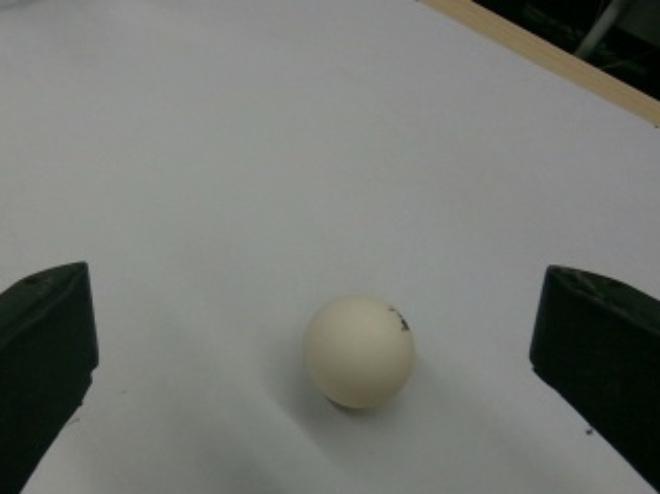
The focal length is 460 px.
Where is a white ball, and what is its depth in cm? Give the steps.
Location: (360, 341)
Edge pixels: (360, 297), (360, 406)
Span in the image = 406 − 297 = 109 px
Physical span ≈ 3.7 cm
Depth = focal length × physical span ÷ span in the image = 460 × 3.7 ÷ 109 = 15.6 cm
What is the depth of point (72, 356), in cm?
8.0
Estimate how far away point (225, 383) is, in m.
0.171
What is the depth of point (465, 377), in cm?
18.4
